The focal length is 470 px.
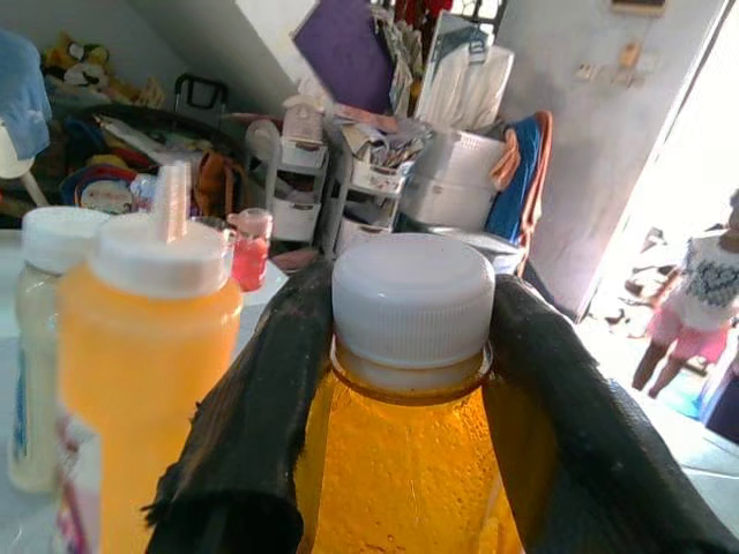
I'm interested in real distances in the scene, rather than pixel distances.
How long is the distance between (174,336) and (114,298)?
20 millimetres

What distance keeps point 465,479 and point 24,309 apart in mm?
197

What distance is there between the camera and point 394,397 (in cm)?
8.0

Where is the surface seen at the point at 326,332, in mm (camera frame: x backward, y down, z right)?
(-74, 10, -7)

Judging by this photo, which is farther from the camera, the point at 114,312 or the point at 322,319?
the point at 114,312

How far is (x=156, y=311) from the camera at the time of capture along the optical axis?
0.420ft

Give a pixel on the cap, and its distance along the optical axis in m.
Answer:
(412, 292), 0.075 m

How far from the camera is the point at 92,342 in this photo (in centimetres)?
13.2

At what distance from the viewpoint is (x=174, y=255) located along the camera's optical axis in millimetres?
126

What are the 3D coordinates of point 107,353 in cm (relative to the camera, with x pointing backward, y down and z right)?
(-13.1, 2.3, -7.3)

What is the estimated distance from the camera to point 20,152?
1333 millimetres

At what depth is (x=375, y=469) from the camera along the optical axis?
87 millimetres

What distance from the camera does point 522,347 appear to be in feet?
0.23

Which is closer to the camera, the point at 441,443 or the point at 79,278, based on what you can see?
the point at 441,443

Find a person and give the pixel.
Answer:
(693, 305)

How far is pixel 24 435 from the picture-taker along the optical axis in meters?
0.21

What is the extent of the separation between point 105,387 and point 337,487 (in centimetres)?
8.3

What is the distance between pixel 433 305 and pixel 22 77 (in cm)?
164.4
